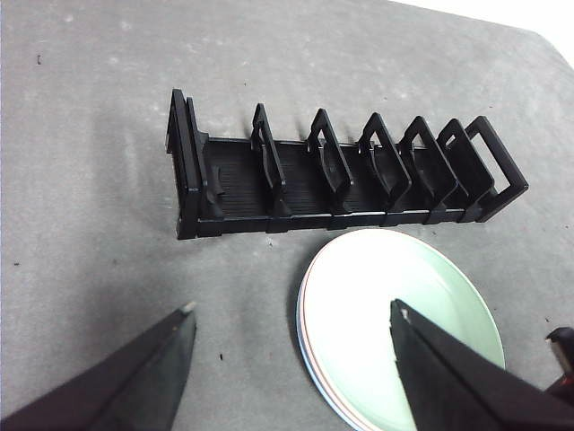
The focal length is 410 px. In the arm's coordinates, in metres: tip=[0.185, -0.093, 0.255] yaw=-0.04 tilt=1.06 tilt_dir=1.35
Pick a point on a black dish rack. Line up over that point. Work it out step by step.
Black dish rack: pixel (341, 174)
Going straight down, the gripper lands: below the image
Gap right in the image ~ 0.100 m
Gap up in the image ~ 0.233 m
Image right, in the arm's axes = (cos(yaw), sin(yaw)) = (cos(-0.04), sin(-0.04)) = (0.999, -0.040)
Image up, in the arm's axes = (-sin(yaw), cos(yaw)) = (0.040, 0.999)
Move = gap right * image right + gap up * image up = 0.100 * (0.999, -0.040) + 0.233 * (0.040, 0.999) = (0.109, 0.229) m
New position = tip + move = (0.185, -0.093) + (0.109, 0.229) = (0.294, 0.136) m
Length of the move = sqrt(0.109**2 + 0.229**2) = 0.254 m
Lined up before the move (within 0.02 m)? 0.254 >= 0.02, so no
